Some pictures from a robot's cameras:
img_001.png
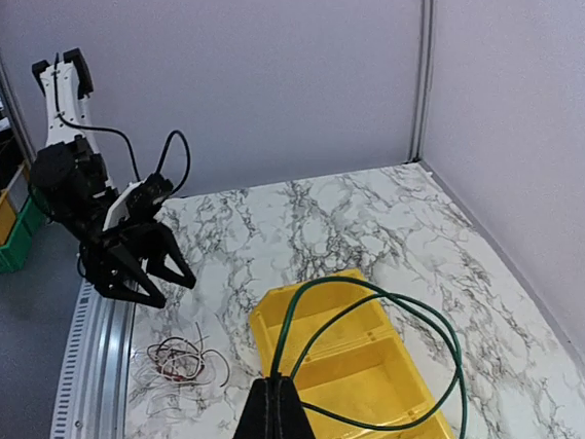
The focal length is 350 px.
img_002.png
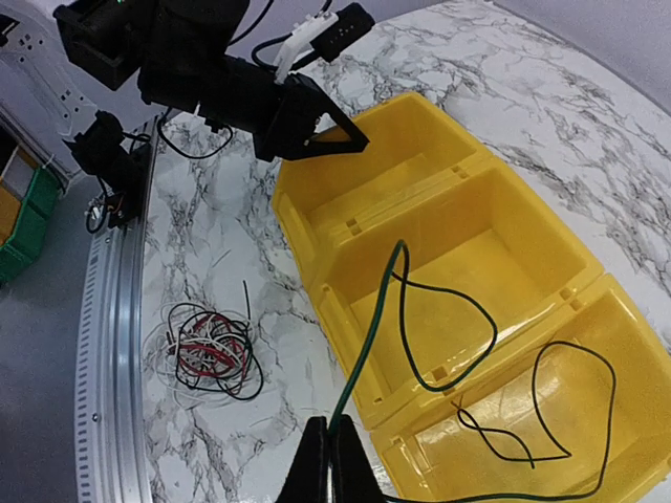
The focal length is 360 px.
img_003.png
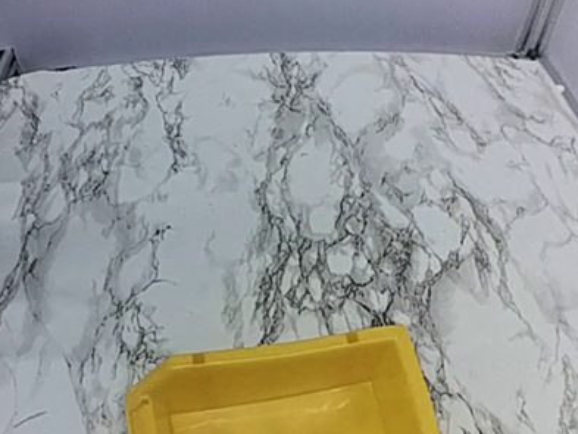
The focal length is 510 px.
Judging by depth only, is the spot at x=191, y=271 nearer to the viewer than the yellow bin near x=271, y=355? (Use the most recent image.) nope
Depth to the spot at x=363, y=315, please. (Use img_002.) 29 cm
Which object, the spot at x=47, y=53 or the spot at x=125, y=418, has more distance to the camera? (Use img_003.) the spot at x=47, y=53
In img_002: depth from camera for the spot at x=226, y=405 29 cm
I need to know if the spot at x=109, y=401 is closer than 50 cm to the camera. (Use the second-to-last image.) yep
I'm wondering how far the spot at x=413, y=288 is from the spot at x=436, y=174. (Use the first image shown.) 41 cm
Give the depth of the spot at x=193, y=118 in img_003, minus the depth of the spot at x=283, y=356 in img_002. 20 cm
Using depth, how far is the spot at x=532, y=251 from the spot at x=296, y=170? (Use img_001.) 61 cm
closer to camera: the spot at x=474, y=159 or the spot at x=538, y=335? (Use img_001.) the spot at x=538, y=335
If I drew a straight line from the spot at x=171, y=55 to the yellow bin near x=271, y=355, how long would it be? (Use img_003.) 49 cm
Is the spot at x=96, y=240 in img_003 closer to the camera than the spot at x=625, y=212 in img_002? nope
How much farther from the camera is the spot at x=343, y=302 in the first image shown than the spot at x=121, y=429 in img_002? 25 cm
